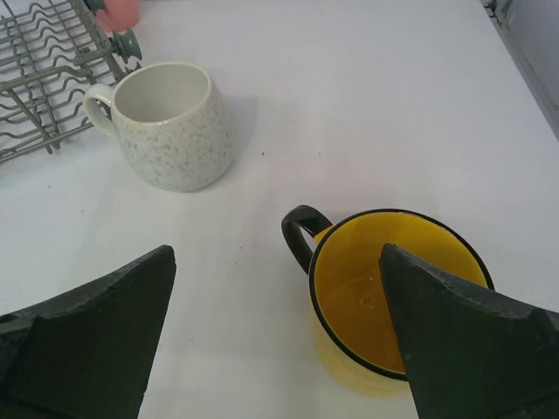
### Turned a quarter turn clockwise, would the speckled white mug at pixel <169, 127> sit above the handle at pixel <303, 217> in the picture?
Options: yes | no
yes

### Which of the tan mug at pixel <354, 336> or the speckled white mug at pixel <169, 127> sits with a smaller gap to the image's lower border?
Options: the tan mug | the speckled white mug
the tan mug

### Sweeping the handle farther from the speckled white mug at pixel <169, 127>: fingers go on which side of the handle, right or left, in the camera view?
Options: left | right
left

